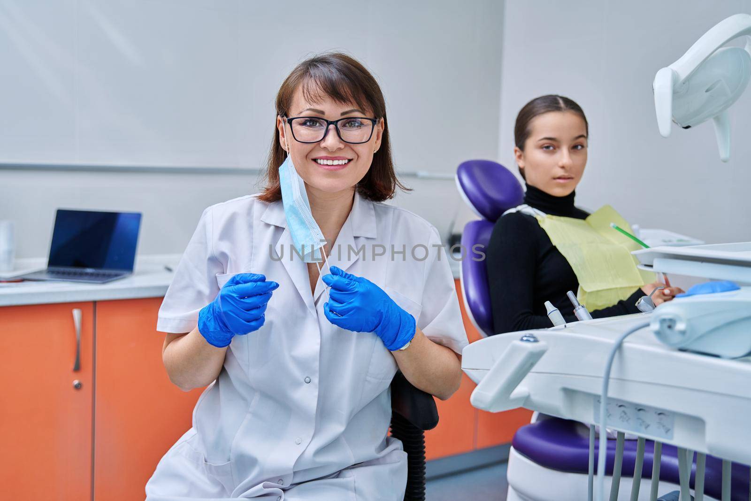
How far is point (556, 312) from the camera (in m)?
0.95
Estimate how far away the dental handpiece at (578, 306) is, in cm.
96.6
